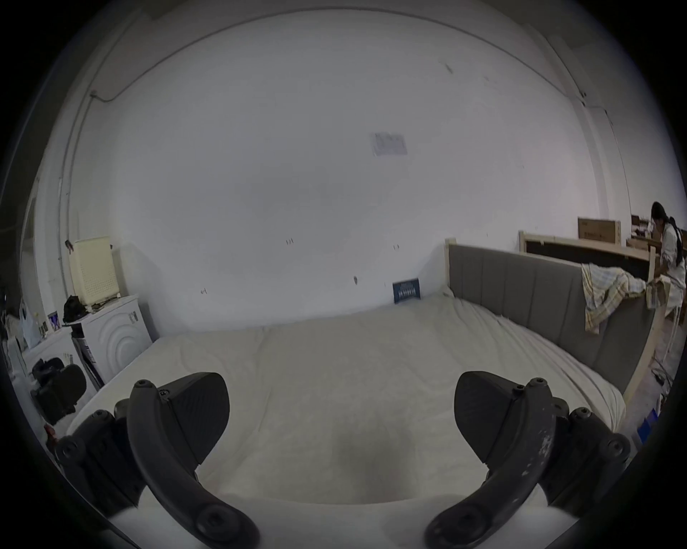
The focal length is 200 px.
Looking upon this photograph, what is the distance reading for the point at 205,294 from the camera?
1.112 m

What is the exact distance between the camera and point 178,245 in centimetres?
103.3

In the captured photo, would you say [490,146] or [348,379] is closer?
[348,379]

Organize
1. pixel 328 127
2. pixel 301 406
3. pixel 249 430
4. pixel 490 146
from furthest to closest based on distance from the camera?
1. pixel 490 146
2. pixel 328 127
3. pixel 301 406
4. pixel 249 430

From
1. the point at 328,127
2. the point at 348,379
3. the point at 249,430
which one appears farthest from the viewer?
the point at 328,127

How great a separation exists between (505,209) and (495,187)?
194mm

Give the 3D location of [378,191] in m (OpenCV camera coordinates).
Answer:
(0.200, -0.485, 1.104)

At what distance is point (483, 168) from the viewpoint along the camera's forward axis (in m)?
1.127

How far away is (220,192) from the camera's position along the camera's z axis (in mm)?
1007

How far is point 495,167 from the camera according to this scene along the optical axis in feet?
3.714

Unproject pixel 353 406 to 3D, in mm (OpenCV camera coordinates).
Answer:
(26, 361, 483)

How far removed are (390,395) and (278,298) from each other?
2.837ft

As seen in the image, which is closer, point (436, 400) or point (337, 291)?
point (436, 400)

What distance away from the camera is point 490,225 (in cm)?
121.4

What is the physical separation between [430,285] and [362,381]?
0.876 m

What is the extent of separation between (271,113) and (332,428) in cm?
152.9

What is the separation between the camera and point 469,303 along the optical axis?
90.7 cm

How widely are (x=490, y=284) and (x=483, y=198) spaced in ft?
2.629

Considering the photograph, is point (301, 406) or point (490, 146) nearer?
point (301, 406)

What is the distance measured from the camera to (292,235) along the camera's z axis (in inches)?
43.50

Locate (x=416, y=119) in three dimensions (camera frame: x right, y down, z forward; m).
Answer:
(0.477, -1.029, 1.024)

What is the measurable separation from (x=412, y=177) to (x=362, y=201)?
0.355 m

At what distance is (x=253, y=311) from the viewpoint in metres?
1.160
